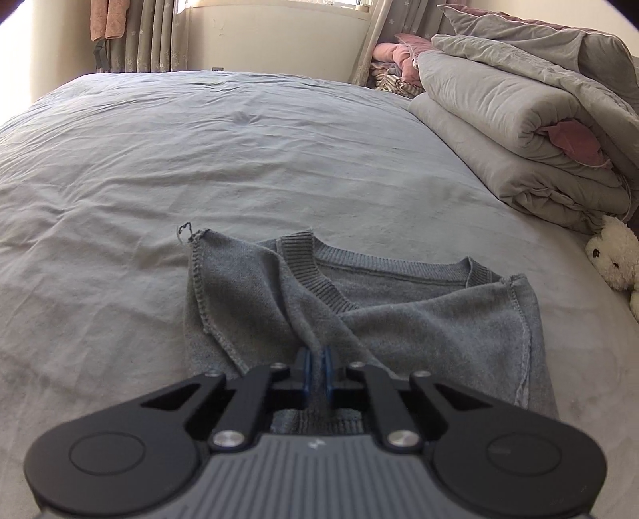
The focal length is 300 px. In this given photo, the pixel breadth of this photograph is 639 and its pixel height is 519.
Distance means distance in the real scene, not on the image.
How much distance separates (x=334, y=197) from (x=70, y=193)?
1.049ft

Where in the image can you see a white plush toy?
[613,256]

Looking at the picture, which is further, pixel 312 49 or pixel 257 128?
pixel 312 49

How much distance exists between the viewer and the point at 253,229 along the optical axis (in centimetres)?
25.5

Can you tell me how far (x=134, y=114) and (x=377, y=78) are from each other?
5.610 feet

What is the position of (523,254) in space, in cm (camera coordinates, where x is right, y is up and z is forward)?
(27.2, 3.4, 32.0)

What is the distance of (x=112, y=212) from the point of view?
240 mm

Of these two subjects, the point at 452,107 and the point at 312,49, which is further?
the point at 312,49

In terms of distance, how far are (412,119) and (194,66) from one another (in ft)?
6.235

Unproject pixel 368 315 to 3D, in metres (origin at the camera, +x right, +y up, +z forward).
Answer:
(0.035, -0.023, 0.191)

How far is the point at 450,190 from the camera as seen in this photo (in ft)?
1.298

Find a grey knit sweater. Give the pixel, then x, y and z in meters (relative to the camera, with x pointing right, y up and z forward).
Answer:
[419, 331], at (0.070, -0.034, 0.191)

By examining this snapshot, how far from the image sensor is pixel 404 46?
126.2cm

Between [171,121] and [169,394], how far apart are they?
0.534m

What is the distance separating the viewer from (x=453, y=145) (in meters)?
0.572

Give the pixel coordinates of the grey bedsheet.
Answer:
(240, 160)

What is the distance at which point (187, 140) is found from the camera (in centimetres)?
37.8

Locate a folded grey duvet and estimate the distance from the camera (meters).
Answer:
(519, 120), 0.348 meters

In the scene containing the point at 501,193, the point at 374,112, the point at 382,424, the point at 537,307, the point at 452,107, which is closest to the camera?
the point at 382,424

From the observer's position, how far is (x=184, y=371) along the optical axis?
15.5 centimetres

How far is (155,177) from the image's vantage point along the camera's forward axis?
29.5 centimetres
